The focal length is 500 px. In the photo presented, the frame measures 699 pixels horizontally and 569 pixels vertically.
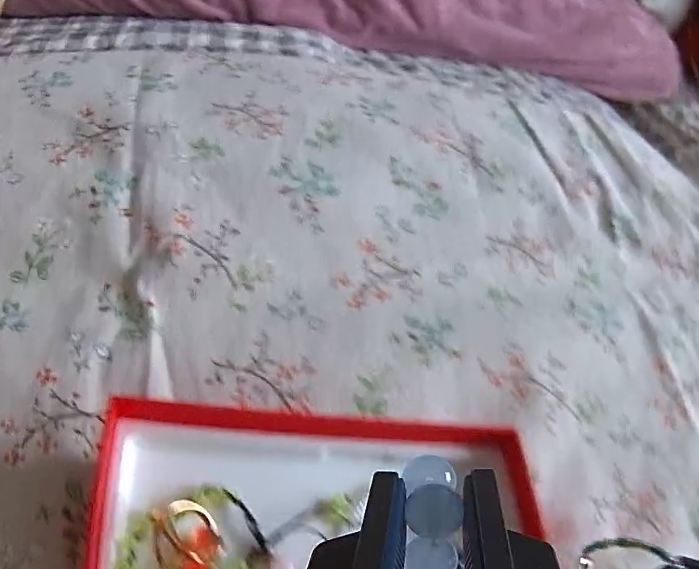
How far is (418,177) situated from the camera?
1.351 ft

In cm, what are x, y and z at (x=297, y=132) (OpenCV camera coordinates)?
(-3.8, -10.6, 40.2)

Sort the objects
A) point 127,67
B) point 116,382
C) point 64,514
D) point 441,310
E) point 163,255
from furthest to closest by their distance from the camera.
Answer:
point 127,67 → point 441,310 → point 163,255 → point 116,382 → point 64,514

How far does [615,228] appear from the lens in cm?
43.3

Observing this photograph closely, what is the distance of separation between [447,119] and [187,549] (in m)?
0.374

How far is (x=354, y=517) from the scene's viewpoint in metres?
0.226

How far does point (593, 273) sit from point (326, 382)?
22.9 centimetres

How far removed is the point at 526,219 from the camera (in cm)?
42.0

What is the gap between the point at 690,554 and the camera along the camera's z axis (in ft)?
0.863

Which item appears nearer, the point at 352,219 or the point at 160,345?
the point at 160,345

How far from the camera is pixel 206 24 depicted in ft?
1.671

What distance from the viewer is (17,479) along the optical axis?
22.9cm

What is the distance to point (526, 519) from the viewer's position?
22.5cm

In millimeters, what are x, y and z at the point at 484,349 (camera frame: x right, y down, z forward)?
(80, 39, 342)

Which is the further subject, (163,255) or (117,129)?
(117,129)

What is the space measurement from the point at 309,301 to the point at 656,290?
27.1cm

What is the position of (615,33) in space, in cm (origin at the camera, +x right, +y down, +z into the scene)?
(31.5, -31.8, 62.4)

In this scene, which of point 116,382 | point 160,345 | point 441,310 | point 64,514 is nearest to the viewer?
point 64,514

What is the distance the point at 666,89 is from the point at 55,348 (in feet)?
2.435

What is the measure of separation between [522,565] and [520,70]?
2.063ft

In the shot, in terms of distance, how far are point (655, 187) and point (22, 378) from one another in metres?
0.503

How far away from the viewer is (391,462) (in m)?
0.244

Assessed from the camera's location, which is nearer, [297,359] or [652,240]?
[297,359]
